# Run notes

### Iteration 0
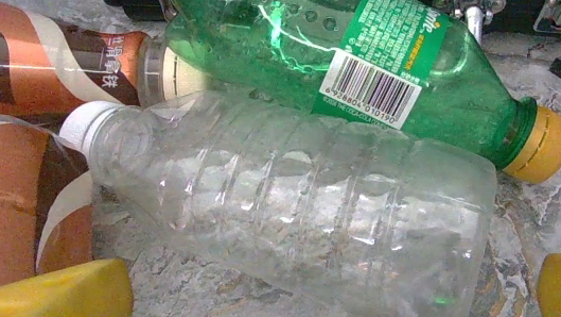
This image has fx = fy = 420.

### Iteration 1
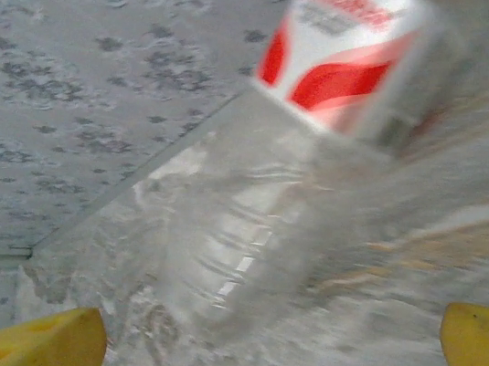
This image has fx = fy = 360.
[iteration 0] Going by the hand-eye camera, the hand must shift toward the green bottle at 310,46 up.
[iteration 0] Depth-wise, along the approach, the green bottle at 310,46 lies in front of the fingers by 0.071 m.
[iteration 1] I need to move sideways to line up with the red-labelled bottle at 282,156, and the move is 0.007 m right.
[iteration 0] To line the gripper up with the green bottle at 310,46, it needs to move 0.008 m left.
